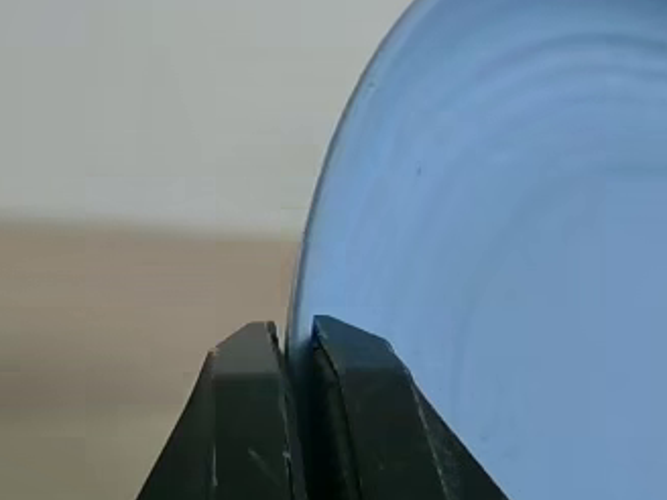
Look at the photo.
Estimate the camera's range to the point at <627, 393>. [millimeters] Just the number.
144
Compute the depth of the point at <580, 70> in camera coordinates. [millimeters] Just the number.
160
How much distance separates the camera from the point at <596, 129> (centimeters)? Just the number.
16.0
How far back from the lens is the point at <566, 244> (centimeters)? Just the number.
14.9
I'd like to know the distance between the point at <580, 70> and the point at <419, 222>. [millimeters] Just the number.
52
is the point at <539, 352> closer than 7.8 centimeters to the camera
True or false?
False
